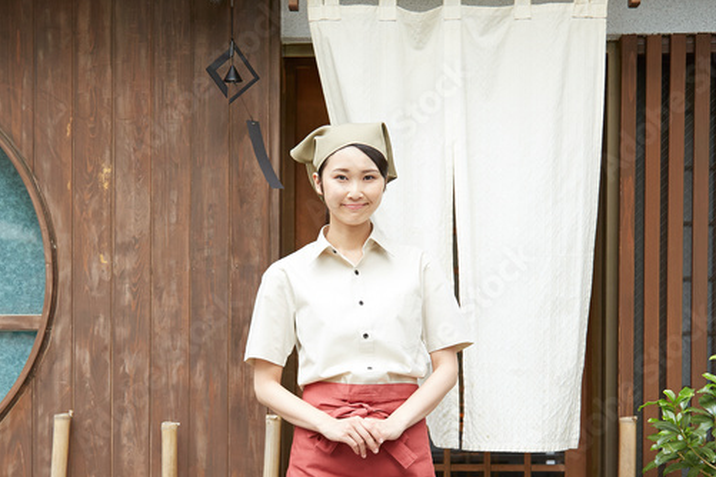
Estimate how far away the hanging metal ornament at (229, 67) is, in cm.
371.3
